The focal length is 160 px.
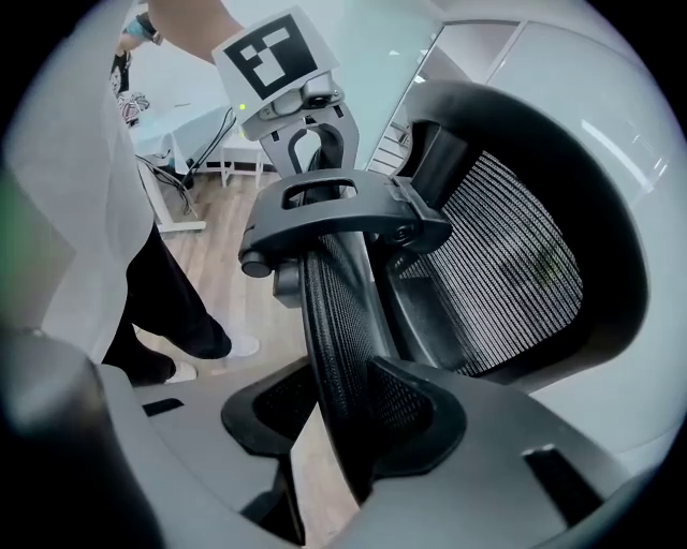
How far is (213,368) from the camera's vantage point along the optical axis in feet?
1.91

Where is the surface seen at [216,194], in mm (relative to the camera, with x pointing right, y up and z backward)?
(-1101, 686, -1100)

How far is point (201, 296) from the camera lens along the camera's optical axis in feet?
2.34

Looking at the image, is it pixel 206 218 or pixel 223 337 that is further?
pixel 206 218

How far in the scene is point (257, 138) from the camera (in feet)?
0.39

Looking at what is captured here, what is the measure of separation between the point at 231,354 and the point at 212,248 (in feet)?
2.21

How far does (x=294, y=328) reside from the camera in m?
0.83

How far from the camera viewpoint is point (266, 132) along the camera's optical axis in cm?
11.5

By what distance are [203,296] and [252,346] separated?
1.299 feet

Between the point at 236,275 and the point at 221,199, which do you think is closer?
the point at 236,275

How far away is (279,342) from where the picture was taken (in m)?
0.77

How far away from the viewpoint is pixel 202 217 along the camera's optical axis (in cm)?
94.9

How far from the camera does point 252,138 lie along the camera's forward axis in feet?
0.38

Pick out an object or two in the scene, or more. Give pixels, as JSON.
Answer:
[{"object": "chair", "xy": [506, 280]}, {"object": "leg", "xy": [162, 307]}, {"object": "black bracket", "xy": [334, 214]}]

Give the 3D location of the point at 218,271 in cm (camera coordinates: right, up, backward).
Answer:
(-74.1, 1.3, -81.7)

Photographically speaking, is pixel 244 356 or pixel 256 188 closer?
pixel 244 356

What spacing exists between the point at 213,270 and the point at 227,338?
0.43 metres

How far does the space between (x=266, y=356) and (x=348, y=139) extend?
2.916ft
